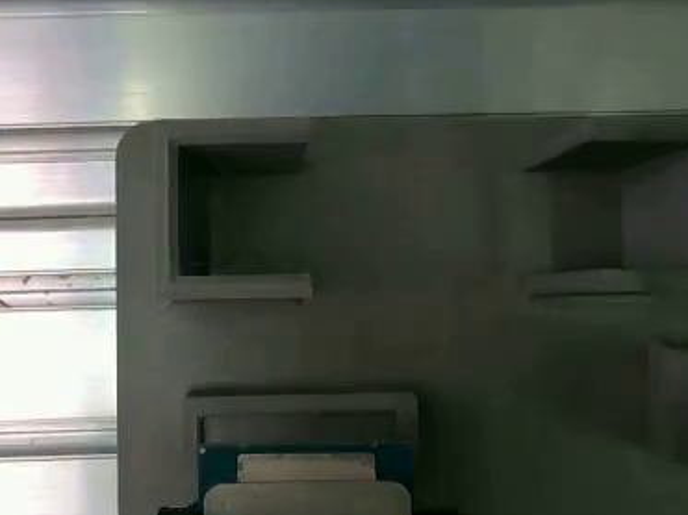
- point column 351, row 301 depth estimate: 194 mm
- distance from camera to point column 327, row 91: 200 mm
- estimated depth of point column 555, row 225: 202 mm
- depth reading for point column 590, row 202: 204 mm
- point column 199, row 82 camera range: 196 mm
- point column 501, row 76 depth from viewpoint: 207 mm
